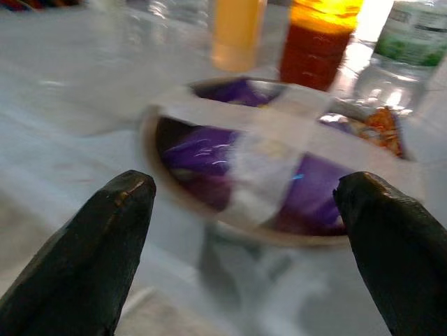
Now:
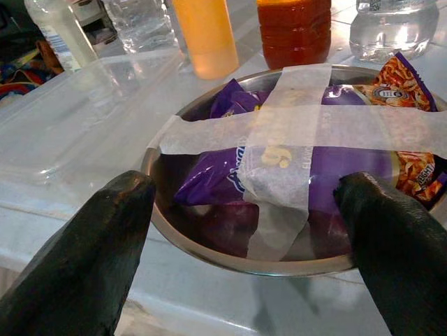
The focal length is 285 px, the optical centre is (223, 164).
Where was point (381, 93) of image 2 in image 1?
[368, 131]
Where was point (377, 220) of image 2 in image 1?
on the gripper
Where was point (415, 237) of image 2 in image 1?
on the gripper
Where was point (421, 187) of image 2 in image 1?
hidden
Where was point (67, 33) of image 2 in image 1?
out of view
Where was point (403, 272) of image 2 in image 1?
on the gripper
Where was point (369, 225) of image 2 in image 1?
on the gripper
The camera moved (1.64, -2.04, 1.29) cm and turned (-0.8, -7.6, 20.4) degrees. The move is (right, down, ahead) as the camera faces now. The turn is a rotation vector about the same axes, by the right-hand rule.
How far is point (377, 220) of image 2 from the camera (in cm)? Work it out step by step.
In image 1: it moves with the camera, so can't triangulate
Depth by eye ≈ 7.5 cm
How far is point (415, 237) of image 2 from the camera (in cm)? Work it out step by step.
In image 1: it moves with the camera, so can't triangulate
Depth by eye ≈ 6.3 cm
